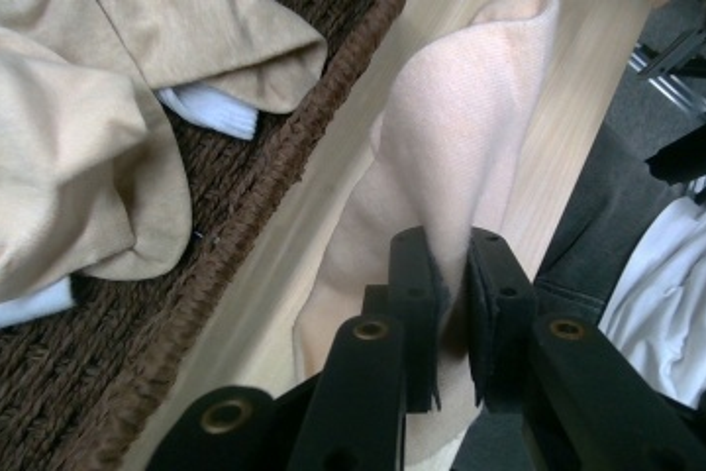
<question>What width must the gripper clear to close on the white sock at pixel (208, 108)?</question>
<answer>19 mm</answer>
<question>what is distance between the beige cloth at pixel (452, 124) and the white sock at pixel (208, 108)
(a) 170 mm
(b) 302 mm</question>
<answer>a</answer>
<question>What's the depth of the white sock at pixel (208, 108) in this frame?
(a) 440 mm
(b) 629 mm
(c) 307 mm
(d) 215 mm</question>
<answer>d</answer>
